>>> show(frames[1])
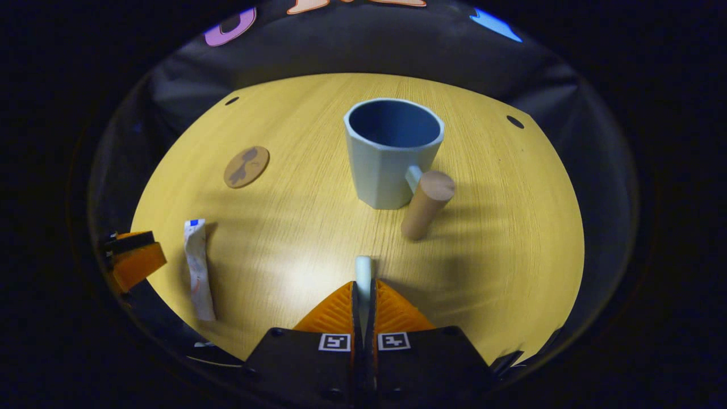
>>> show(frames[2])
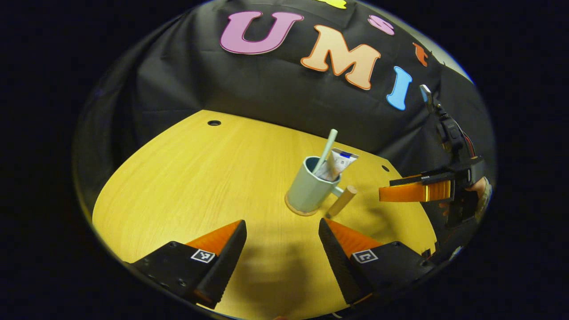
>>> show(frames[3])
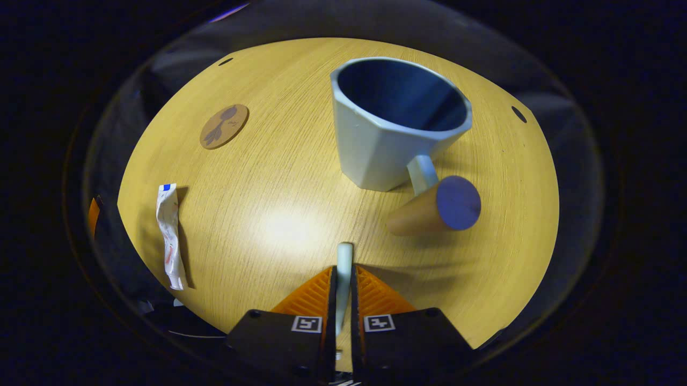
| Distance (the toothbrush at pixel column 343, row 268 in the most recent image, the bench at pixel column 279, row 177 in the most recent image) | 104 mm |
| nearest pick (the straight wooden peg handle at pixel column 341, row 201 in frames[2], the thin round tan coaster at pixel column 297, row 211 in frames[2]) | The straight wooden peg handle |
